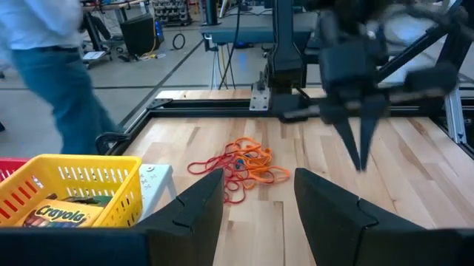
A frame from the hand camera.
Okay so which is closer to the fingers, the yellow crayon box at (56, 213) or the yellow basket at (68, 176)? I'd say the yellow crayon box.
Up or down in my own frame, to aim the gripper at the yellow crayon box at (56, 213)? Move the gripper down.
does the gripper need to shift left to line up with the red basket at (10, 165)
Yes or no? yes
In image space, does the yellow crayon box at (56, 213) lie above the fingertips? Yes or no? No.
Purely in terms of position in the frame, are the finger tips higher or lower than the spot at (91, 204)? The finger tips are higher in the frame.
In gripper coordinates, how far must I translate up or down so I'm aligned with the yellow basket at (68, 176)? It's 62mm down in the gripper's frame.
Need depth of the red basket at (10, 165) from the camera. Maybe 232mm.
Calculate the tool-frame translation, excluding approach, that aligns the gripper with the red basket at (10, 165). The gripper should go 233mm left and 51mm down.
